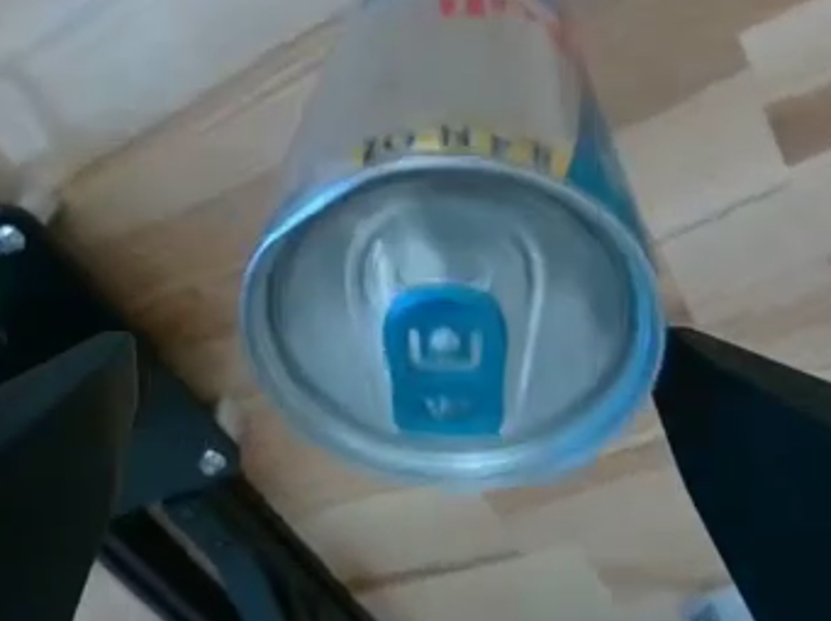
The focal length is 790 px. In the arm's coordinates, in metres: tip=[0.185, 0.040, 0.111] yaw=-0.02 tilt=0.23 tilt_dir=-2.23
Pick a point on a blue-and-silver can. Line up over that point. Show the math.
Blue-and-silver can: at (461, 225)
Going straight down, the gripper lands at: (402, 368)
Error right in the picture ≈ 0.006 m
Error up in the picture ≈ 0.025 m
Picture right, in the arm's axes = (cos(yaw), sin(yaw)) = (cos(-0.02), sin(-0.02)) = (1.000, -0.020)
Picture up, in the arm's axes = (-sin(yaw), cos(yaw)) = (0.020, 1.000)
Move = error right × picture right + error up × picture up = 0.006 × (1.000, -0.020) + 0.025 × (0.020, 1.000) = (0.007, 0.025) m
Target = tip + move = (0.185, 0.040) + (0.007, 0.025) = (0.192, 0.065) m
Distance to move = √(0.007² + 0.025²) = 0.026 m
Lined up before moving (within 0.02 m)? 0.026 ≥ 0.02, so no
